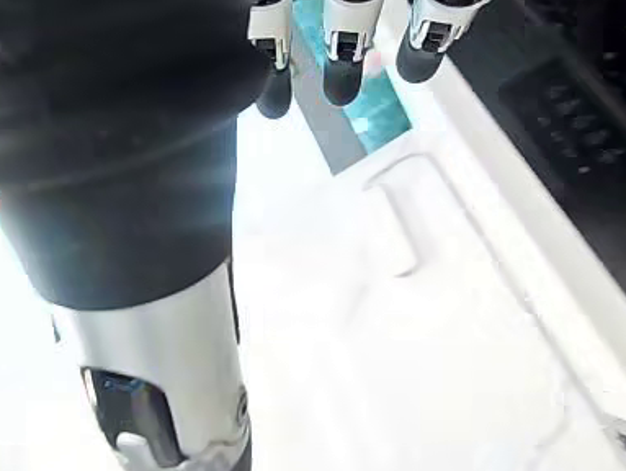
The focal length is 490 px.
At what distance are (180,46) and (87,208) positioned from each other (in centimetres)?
2.0

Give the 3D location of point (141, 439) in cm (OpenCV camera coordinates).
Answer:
(-2.4, 2.8, 6.6)

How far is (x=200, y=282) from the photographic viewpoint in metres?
0.063

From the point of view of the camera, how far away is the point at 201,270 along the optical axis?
63 millimetres

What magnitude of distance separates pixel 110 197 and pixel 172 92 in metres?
0.013

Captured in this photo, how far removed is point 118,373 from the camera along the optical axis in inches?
2.46

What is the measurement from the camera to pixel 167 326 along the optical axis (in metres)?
0.063

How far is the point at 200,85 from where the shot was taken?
0.171 ft

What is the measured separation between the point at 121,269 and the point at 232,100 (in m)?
0.024

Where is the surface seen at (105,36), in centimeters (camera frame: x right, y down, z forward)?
(-2.0, -1.9, 4.6)

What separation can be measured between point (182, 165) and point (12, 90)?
0.018m

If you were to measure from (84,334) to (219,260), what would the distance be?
20 millimetres

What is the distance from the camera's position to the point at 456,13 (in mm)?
158

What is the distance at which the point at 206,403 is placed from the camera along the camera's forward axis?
7.1 cm

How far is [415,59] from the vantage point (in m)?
0.195

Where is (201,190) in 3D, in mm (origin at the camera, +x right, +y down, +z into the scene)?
(-13, -5, 57)

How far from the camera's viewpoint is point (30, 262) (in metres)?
0.055
